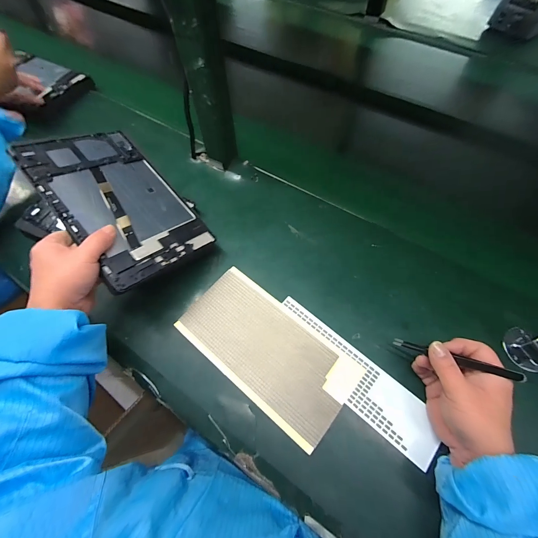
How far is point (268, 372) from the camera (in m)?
0.36
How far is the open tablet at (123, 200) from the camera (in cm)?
37.5
